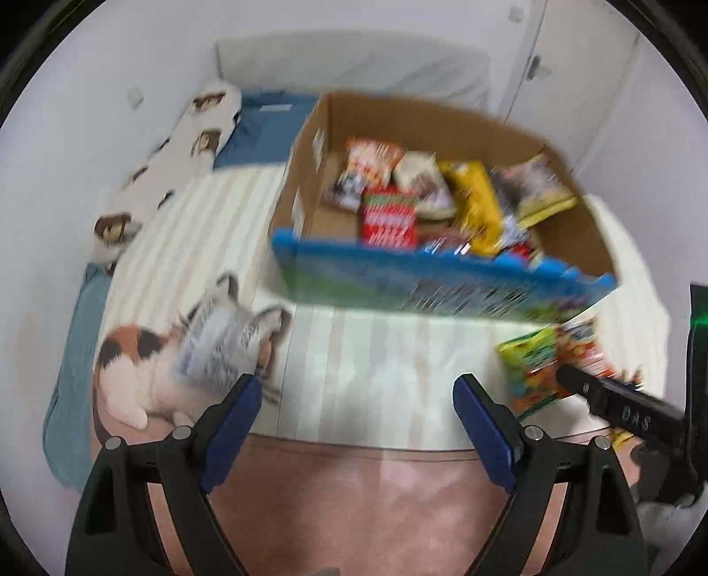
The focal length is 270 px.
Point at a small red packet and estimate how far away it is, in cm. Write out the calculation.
Location: (387, 208)
Endpoints: (361, 217), (415, 217)
Size in the image = 415 - 361 = 54 px
Real size: about 5.8 cm
Depth = focal length * real size / size in the image = 270 * 5.8 / 54 = 29.0 cm
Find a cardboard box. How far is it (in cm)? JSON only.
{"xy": [323, 261], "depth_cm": 18.4}
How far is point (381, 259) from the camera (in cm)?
17.8
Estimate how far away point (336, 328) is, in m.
0.25
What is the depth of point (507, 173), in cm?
30.0
